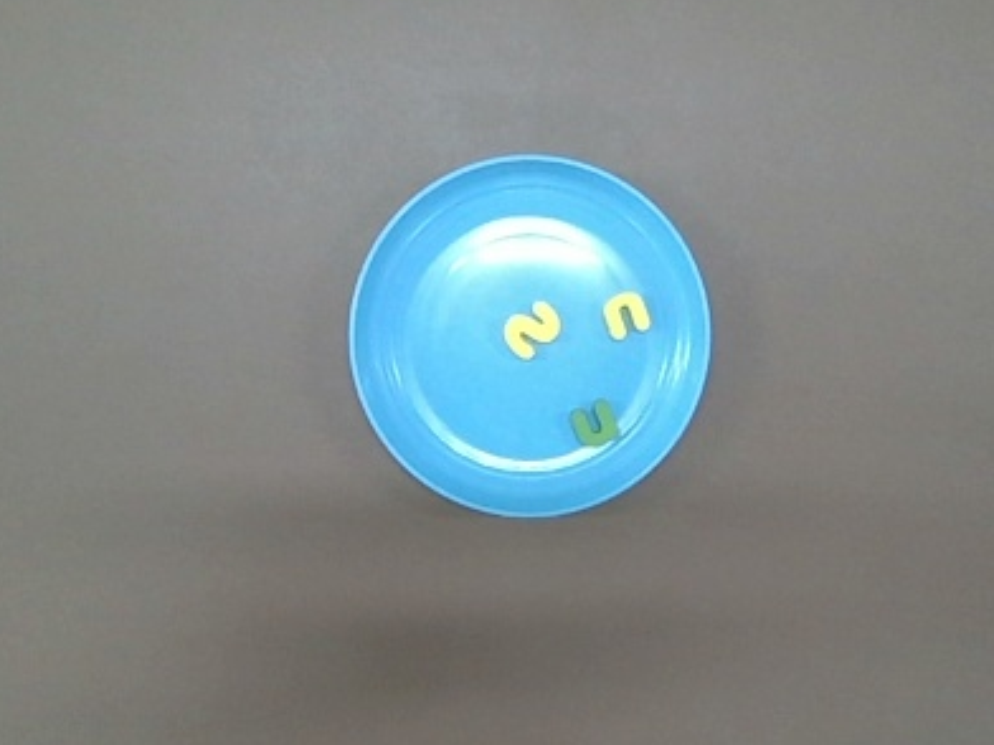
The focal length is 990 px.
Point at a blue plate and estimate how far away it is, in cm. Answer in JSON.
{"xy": [528, 305], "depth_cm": 55.2}
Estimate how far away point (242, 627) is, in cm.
58.4
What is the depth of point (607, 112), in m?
0.543
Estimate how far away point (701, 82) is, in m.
0.542
